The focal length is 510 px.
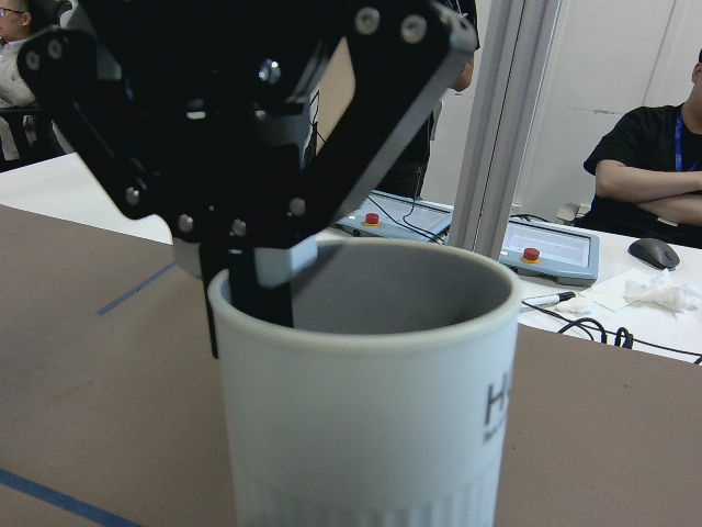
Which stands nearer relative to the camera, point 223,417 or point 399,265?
point 399,265

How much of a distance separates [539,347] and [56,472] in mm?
496

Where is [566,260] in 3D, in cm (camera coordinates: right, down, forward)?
(41.7, -0.2, 98.9)

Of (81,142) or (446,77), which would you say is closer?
(446,77)

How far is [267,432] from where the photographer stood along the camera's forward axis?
0.116m

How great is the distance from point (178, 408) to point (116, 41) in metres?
0.395

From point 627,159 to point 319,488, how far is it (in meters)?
1.700

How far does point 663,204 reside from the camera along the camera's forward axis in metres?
1.469

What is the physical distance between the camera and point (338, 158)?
0.416 feet

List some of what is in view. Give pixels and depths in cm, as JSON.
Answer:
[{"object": "bright wall", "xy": [598, 77], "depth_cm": 215.0}, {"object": "cup", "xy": [362, 407], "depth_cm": 10.6}]

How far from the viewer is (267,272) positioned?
150 millimetres

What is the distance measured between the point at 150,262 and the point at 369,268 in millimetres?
591

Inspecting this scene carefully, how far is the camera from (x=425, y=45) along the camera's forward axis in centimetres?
11.1

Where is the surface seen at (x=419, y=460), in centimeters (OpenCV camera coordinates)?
(1.5, 4.4, 11.2)

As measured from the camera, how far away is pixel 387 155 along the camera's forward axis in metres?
0.129

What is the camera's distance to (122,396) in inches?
18.67

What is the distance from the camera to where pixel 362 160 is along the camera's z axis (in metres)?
0.124

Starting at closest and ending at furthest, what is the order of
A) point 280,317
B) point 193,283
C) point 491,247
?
1. point 280,317
2. point 491,247
3. point 193,283
